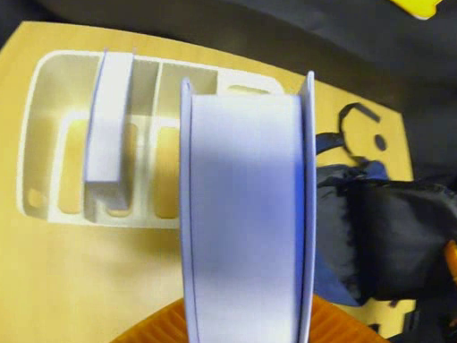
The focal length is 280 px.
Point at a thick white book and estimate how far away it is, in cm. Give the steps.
Position in the image: (247, 241)
Endpoints: (181, 257), (314, 257)
Size in the image = 314 - 181 = 133 px
True size ~ 4.3 cm
Depth = focal length * true size / size in the image = 280 * 4.3 / 133 = 9.1 cm
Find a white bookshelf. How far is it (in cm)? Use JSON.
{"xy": [68, 142], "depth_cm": 42.3}
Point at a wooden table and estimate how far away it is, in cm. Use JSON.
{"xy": [31, 285], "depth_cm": 33.5}
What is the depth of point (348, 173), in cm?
57.9
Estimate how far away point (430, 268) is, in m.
0.439
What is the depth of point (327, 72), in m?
0.646
